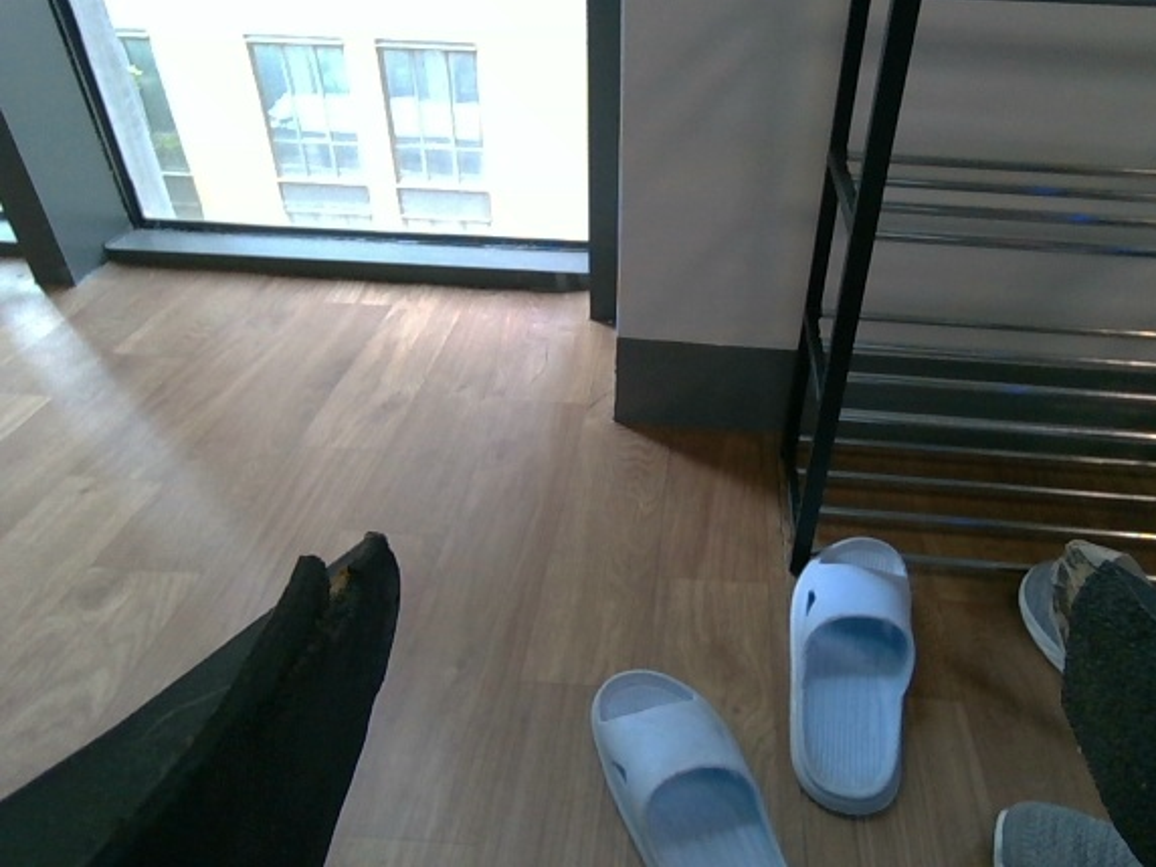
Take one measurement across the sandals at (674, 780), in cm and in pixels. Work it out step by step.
Real size ≈ 9.5 cm
Endpoints: (617, 803), (741, 754)
Size in pixels = √((741 − 617)² + (803 − 754)²) = 133 px
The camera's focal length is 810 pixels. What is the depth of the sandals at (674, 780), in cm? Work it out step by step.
Depth = focal length × real size / size in pixels = 810 × 9.5 / 133 = 57.9 cm
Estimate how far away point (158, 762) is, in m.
0.061
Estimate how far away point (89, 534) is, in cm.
79.7
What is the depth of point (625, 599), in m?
0.733
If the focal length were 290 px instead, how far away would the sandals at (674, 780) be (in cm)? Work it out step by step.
Depth = focal length × real size / size in pixels = 290 × 9.5 / 133 = 20.7 cm
